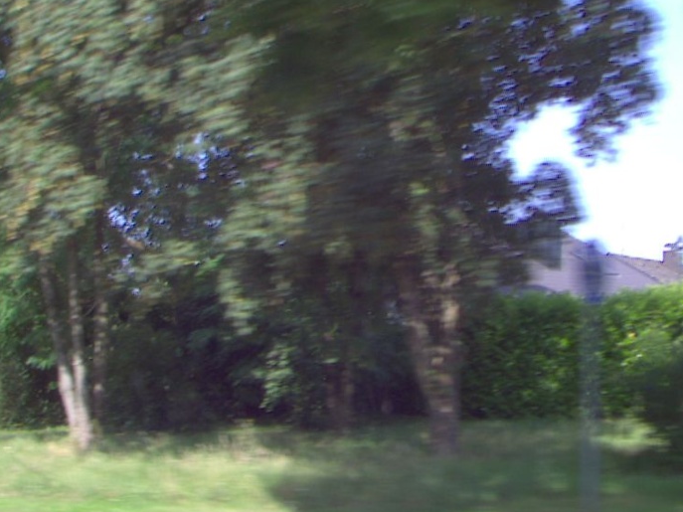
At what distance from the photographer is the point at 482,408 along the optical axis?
24334mm

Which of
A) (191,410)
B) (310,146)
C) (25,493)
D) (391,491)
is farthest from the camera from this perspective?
(191,410)

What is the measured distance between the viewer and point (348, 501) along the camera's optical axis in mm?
10503

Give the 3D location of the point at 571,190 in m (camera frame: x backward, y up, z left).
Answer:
(-9.81, 0.59, -2.23)

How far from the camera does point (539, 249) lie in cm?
929

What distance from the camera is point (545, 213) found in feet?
30.2

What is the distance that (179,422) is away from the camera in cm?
2313

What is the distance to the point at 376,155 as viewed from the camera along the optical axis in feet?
30.2

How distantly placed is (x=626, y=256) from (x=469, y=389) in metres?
29.4

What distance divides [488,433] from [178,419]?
7.79 metres

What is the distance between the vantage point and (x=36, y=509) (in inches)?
416

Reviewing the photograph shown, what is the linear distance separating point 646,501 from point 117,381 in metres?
14.2

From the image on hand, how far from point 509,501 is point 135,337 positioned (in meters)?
13.8

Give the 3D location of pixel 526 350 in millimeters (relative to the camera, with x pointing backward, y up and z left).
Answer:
(-24515, -2295, -4573)

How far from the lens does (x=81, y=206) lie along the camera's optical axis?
10.8 m

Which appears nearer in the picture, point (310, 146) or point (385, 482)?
point (310, 146)

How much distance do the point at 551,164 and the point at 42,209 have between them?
18.7 ft

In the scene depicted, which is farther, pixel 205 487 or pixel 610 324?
pixel 610 324

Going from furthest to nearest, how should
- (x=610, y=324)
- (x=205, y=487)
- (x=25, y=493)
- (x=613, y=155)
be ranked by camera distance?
1. (x=610, y=324)
2. (x=613, y=155)
3. (x=25, y=493)
4. (x=205, y=487)

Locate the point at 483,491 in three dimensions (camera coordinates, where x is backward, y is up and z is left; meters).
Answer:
(-10.85, -2.55, -1.59)

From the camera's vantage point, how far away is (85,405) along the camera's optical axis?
17.9m

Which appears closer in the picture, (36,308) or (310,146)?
(310,146)

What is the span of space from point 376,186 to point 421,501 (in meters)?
3.41
